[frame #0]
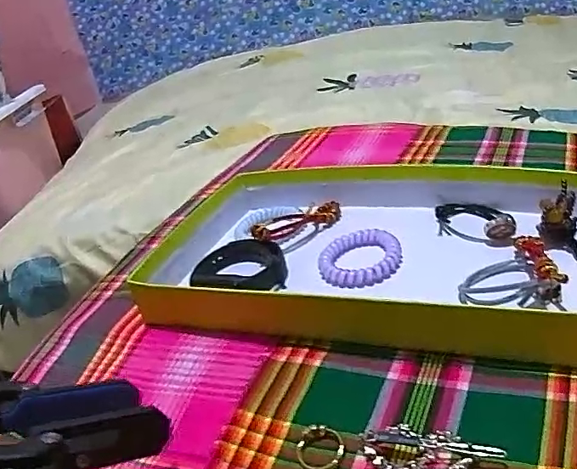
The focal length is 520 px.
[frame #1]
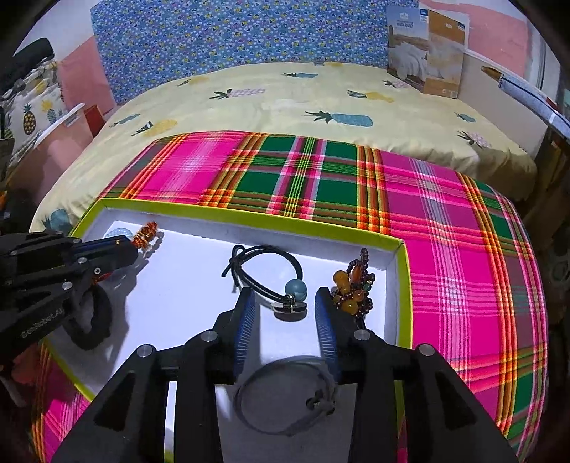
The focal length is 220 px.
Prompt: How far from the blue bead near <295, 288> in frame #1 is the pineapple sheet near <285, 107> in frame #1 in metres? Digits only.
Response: 0.55

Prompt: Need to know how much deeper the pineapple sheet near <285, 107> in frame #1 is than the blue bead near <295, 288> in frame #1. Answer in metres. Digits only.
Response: 0.39

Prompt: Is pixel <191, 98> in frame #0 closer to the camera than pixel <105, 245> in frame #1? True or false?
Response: False.

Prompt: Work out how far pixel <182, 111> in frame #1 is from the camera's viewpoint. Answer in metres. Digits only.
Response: 0.58

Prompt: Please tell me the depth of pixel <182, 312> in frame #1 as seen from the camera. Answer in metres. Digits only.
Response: 0.13

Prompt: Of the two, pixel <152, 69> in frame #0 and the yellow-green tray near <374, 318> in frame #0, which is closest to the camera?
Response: yellow-green tray near <374, 318> in frame #0

